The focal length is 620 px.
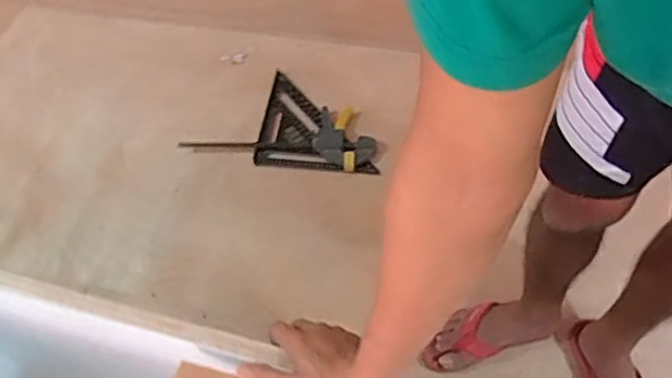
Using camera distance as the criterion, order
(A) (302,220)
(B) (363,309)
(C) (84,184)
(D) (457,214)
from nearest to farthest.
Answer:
1. (D) (457,214)
2. (B) (363,309)
3. (A) (302,220)
4. (C) (84,184)

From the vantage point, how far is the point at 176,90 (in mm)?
1714

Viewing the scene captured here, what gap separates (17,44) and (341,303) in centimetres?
118.4

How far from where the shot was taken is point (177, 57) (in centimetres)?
173.5

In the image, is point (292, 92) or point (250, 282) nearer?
point (250, 282)

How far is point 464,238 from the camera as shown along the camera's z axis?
0.404m

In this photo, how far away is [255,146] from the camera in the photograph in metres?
1.513

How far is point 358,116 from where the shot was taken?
154.4 cm

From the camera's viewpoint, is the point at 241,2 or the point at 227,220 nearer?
the point at 227,220

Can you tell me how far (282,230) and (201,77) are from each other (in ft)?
1.837

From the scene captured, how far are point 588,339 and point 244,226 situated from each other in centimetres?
75.1

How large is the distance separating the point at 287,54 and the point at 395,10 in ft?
1.029

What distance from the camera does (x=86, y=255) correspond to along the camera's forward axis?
54.40 inches

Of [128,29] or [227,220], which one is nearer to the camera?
[227,220]

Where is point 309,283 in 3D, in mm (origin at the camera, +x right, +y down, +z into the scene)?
(-56, 200, 1332)

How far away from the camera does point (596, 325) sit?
1.116 metres

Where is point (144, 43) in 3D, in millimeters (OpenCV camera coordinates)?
(-535, -406, 1744)

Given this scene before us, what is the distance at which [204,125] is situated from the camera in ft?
5.551

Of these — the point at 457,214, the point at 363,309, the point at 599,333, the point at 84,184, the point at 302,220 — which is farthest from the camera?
the point at 84,184

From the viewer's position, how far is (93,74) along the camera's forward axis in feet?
5.627

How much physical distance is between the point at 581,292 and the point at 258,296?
2.130 ft

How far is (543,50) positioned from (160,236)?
49.05 inches

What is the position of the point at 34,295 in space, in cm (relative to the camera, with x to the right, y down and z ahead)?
(-32.5, 11.4, 68.0)
